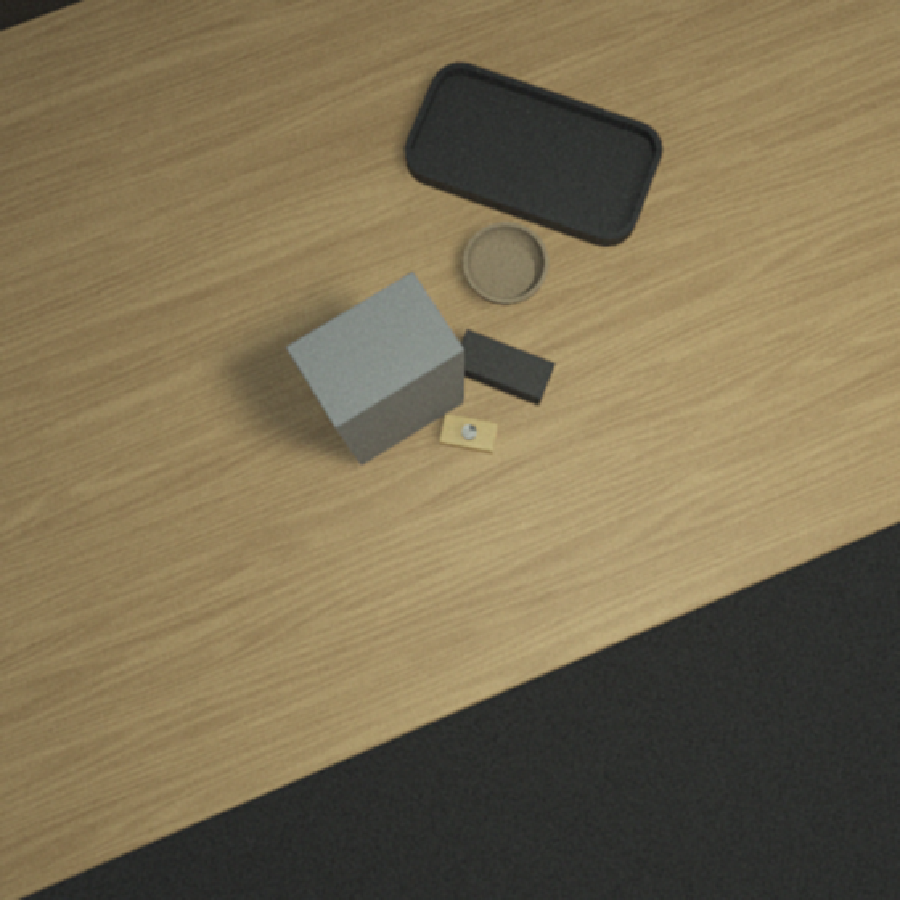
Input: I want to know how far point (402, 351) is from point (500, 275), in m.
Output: 0.279
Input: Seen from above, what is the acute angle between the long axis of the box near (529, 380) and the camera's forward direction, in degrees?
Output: 63
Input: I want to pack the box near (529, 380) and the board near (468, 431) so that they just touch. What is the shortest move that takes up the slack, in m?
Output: 0.040
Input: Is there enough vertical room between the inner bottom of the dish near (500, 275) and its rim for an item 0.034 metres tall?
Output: no
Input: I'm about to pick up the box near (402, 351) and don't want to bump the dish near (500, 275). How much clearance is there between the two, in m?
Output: 0.080
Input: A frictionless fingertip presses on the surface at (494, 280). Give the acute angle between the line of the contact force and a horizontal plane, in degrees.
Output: 90
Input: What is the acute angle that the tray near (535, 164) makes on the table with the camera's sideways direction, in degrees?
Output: 21
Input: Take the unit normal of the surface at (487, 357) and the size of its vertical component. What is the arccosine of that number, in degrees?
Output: 0
